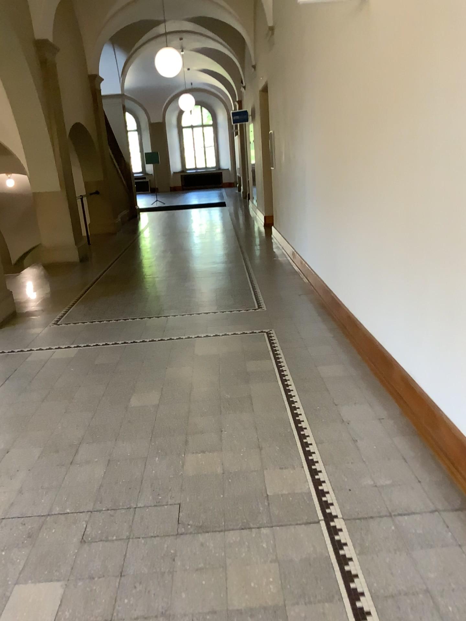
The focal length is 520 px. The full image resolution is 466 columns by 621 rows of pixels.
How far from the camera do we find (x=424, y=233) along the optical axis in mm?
2562

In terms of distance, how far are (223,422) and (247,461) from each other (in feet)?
1.40

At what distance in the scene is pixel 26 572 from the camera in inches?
78.8

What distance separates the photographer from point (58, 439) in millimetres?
2957

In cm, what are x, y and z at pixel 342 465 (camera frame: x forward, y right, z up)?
(253, 54, -79)

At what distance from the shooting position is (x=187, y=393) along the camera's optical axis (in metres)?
3.42

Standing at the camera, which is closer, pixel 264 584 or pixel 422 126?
pixel 264 584

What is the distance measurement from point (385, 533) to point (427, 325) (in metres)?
1.07

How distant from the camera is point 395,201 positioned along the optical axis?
2.91 m

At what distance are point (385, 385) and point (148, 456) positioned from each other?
1515 mm

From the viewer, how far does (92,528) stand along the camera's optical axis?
7.23 feet

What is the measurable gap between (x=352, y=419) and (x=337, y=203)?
1941mm

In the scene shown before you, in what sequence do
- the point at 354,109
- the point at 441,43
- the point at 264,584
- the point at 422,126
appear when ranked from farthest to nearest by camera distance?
1. the point at 354,109
2. the point at 422,126
3. the point at 441,43
4. the point at 264,584

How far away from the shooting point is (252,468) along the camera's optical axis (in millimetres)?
2564

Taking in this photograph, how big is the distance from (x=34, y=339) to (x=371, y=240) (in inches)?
123

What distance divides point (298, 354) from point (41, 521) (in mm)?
2234

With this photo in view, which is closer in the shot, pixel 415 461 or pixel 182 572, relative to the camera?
pixel 182 572

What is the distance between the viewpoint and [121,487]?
2477 mm

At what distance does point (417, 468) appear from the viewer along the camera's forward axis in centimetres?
247

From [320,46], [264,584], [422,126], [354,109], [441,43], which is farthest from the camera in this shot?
[320,46]

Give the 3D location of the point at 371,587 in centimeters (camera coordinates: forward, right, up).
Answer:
(181, 49, -100)

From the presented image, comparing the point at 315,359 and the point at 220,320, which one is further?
the point at 220,320

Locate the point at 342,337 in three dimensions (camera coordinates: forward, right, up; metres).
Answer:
(4.28, 0.91, -0.28)
